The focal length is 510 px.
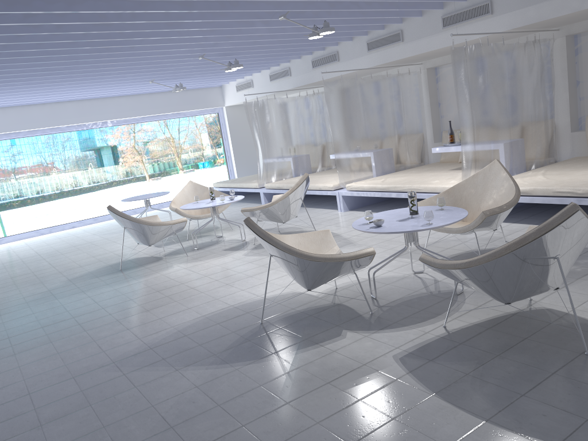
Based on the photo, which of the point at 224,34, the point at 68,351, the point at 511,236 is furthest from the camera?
the point at 224,34

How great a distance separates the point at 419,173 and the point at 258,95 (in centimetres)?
450

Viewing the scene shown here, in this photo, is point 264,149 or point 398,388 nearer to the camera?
point 398,388

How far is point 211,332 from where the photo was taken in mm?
3539

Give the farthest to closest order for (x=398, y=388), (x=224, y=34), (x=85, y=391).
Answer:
(x=224, y=34) > (x=85, y=391) > (x=398, y=388)

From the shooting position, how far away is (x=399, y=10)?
601cm

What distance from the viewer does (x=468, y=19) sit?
6119 mm

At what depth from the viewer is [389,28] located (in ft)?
23.6

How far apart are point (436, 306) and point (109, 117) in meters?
8.77

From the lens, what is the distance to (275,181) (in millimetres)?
9101

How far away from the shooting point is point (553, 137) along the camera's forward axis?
637 cm

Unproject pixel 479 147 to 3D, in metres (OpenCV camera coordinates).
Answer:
(2.03, -0.80, 5.58)

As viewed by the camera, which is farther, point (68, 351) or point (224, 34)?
point (224, 34)

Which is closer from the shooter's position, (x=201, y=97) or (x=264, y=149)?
(x=264, y=149)

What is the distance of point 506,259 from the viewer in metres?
2.50

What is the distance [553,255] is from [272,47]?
584cm

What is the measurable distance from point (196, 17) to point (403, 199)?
406 centimetres

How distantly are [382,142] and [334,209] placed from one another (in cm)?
127

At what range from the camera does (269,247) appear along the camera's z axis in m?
3.35

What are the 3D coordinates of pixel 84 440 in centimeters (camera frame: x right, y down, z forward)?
(-100, 105, 243)

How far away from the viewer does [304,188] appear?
603cm

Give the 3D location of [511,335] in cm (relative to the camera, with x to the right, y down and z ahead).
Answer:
(120, 63, 282)

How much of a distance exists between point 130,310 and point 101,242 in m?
4.01
